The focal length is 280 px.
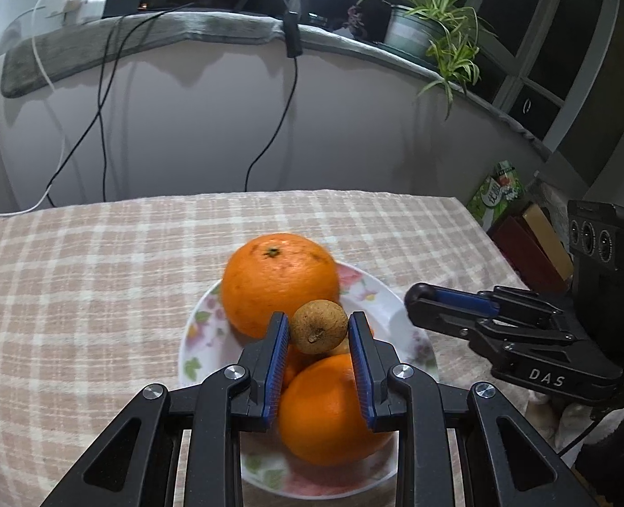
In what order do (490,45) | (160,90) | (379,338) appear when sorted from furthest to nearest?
(490,45)
(160,90)
(379,338)

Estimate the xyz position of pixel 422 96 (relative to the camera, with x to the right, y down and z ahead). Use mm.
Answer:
(212, -305, 440)

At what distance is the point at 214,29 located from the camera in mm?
246

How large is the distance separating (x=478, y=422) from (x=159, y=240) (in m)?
0.266

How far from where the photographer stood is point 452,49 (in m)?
0.307

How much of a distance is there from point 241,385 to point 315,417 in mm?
60

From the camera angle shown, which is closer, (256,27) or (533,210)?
(256,27)

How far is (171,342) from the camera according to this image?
0.176m

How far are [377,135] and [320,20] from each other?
788 mm

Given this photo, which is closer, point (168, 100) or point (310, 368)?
point (310, 368)

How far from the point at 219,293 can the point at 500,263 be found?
0.409 m

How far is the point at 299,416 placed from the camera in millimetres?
118

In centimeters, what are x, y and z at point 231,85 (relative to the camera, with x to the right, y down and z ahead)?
(-11.7, -23.9, 32.7)

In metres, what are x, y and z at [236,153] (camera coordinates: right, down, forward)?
(-0.125, -0.164, 0.421)

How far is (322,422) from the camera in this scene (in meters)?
0.113

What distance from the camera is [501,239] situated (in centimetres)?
73.6

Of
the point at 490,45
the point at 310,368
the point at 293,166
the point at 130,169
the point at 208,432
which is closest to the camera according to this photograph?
the point at 208,432

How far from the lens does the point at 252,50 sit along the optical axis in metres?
0.296

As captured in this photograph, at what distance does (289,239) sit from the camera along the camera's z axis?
163 mm

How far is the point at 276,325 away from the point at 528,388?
12.6cm

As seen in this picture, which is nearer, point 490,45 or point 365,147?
point 365,147

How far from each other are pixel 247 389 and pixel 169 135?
401mm

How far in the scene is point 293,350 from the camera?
0.526ft
